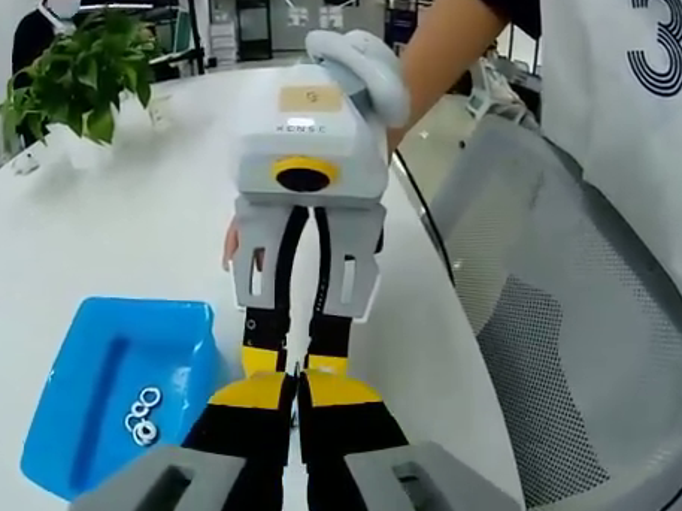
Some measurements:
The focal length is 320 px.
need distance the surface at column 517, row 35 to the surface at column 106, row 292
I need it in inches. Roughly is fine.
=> approximately 245 inches
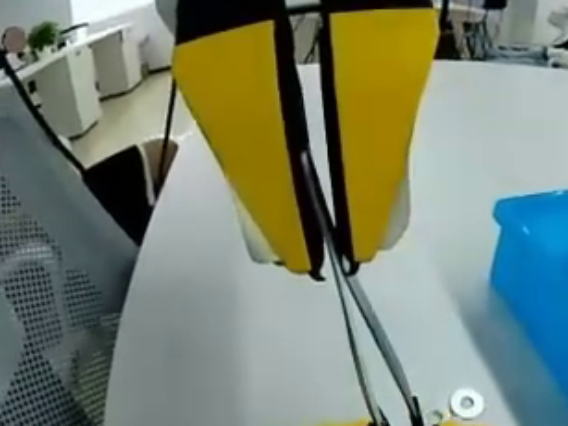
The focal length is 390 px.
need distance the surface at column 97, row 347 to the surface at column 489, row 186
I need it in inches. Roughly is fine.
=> approximately 12 inches
